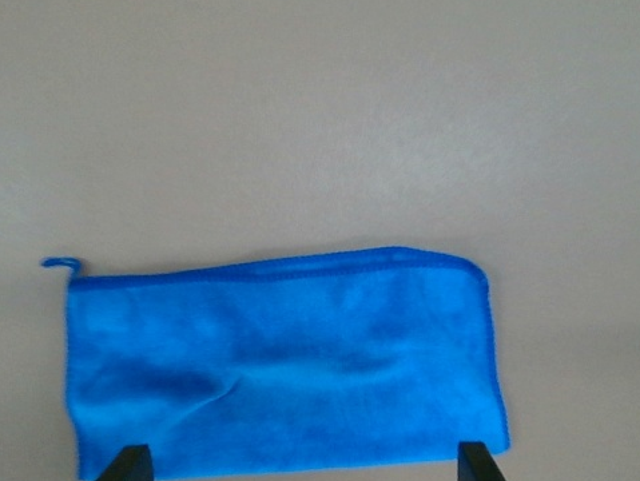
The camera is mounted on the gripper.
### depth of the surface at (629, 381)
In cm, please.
Approximately 34.4 centimeters.

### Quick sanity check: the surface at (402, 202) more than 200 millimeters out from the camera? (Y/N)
Y

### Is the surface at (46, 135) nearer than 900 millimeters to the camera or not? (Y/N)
Y

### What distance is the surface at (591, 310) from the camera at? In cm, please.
The surface at (591, 310) sits about 34.3 centimeters away.

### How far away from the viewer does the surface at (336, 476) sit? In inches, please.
Estimated at 13.9 inches.

